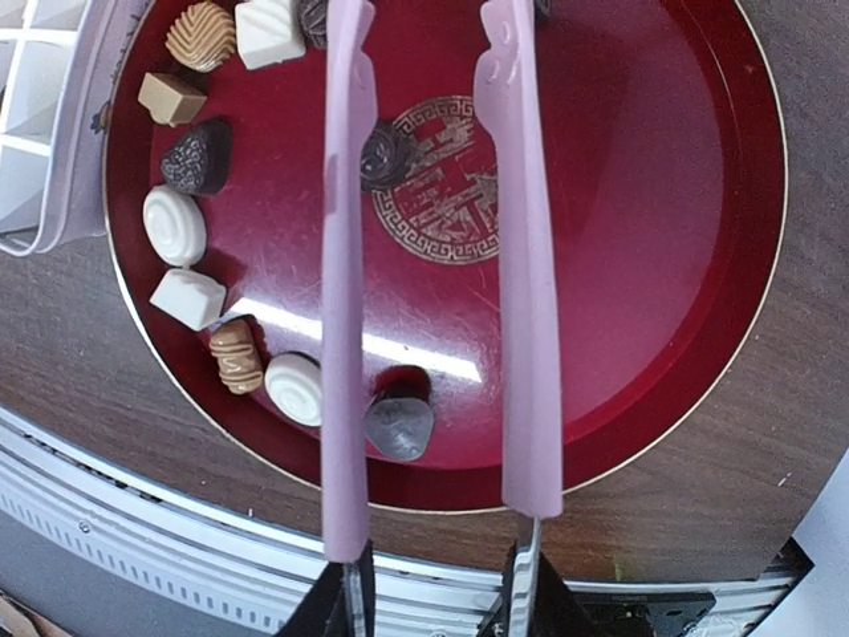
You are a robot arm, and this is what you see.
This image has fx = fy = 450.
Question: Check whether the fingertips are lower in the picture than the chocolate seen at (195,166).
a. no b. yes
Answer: b

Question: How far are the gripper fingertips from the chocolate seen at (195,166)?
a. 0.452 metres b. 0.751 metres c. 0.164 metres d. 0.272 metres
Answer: c

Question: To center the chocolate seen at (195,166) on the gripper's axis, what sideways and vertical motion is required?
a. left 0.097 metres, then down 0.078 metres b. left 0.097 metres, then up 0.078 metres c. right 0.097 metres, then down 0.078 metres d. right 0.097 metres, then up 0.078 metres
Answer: b

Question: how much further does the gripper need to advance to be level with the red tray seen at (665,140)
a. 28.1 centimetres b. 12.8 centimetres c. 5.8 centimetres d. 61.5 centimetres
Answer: b

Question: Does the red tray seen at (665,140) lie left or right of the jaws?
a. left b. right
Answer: b

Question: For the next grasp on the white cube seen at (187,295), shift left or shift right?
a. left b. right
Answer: a

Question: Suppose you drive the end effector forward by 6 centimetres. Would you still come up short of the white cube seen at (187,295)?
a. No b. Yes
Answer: b

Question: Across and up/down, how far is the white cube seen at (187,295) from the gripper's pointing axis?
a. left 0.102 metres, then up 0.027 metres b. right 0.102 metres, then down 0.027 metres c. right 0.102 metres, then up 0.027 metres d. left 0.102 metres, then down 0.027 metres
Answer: a

